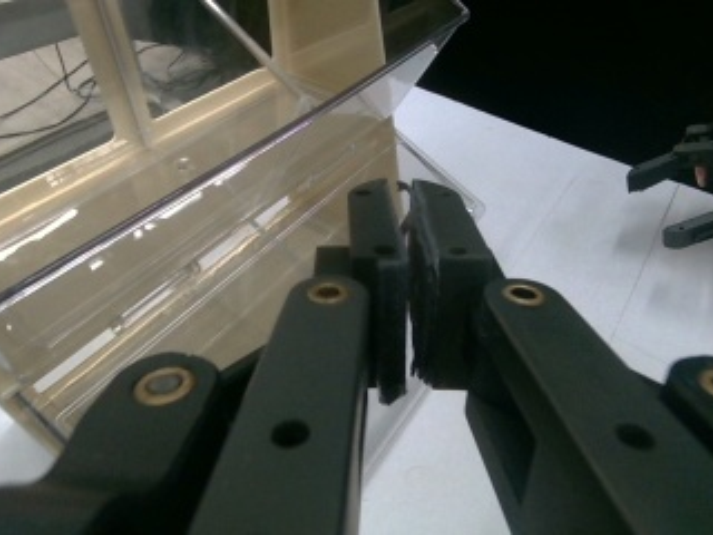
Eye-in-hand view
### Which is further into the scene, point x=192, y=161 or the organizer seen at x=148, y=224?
point x=192, y=161

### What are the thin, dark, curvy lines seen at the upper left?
They look like loose cables or wires lying in the background.

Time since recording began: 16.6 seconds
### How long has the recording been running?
It has been running for 16.6 seconds.

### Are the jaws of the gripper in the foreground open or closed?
Closed, or very nearly so

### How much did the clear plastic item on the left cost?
Can't tell from the photo

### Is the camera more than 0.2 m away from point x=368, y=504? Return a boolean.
true

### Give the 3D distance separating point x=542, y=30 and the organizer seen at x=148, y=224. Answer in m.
about 0.898 m

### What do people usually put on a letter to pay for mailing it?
A postage stamp

